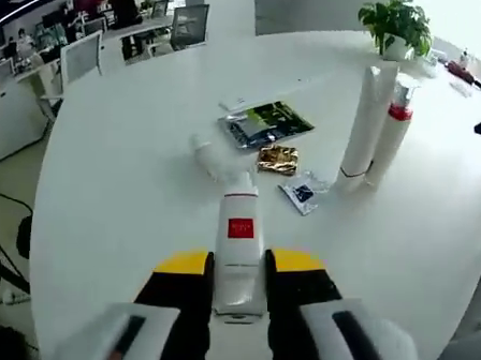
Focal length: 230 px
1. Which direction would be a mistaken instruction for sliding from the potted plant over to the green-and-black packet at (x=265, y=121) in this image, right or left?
right
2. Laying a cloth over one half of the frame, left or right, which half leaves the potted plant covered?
right
